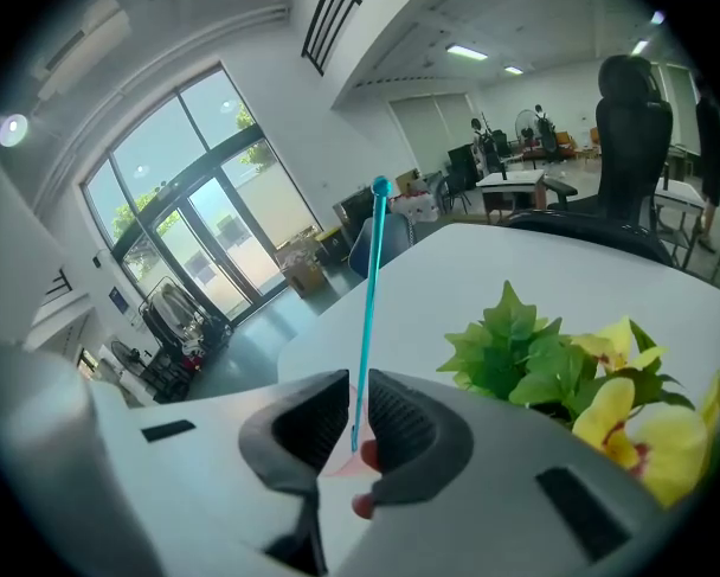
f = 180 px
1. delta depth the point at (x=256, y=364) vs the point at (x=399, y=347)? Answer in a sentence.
How much farther the point at (x=256, y=364) is than the point at (x=399, y=347) from the camera: 5.1 ft.
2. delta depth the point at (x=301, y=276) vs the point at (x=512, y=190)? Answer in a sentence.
How much farther the point at (x=301, y=276) is than the point at (x=512, y=190) from the camera: 4.0 ft.
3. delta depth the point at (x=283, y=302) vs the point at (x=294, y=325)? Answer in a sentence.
How much farther the point at (x=283, y=302) is than the point at (x=294, y=325) from the camera: 2.2 ft.
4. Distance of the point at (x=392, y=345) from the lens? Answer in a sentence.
As far as I can tell, the point at (x=392, y=345) is 0.9 ft from the camera.
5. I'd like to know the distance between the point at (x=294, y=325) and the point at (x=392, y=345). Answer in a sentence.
A straight line from the point at (x=294, y=325) to the point at (x=392, y=345) would be 6.6 ft long.
